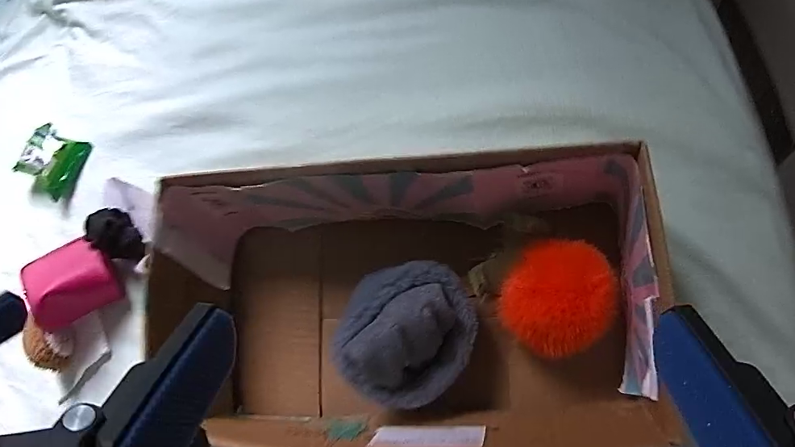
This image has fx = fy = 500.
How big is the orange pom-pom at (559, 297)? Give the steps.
Physical span ≈ 7.1 cm
Edge pixels: (525, 345), (595, 247)
Apparent span = √((595 − 525)² + (345 − 247)²) = 120 px
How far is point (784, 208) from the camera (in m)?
0.312
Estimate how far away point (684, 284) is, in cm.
30.8
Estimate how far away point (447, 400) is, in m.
0.306
